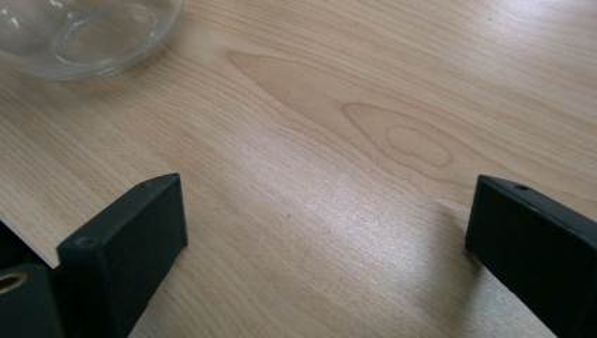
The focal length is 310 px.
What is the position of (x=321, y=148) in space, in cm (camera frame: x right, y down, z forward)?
(0.9, -0.7, 11.3)

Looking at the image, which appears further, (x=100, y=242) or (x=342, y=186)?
(x=342, y=186)

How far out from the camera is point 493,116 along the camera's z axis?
0.391 feet

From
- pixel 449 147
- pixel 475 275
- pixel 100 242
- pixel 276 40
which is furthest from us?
pixel 276 40

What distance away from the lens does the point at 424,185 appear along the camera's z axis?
0.106 metres

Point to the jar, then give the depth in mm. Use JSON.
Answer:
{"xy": [86, 31], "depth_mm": 139}

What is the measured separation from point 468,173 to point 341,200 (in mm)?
47

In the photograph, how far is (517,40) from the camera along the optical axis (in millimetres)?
138

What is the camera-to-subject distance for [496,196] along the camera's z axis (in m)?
0.073

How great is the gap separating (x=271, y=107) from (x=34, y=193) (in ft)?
0.291

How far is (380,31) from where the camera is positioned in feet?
0.463

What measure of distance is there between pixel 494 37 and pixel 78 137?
0.182m

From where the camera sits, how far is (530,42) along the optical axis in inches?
5.41

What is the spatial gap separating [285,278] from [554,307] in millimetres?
64

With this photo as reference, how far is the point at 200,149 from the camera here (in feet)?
0.371

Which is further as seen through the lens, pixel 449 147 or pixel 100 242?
pixel 449 147

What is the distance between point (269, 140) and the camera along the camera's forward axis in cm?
11.5

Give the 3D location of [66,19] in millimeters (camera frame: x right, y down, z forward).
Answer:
(-108, -70, 142)
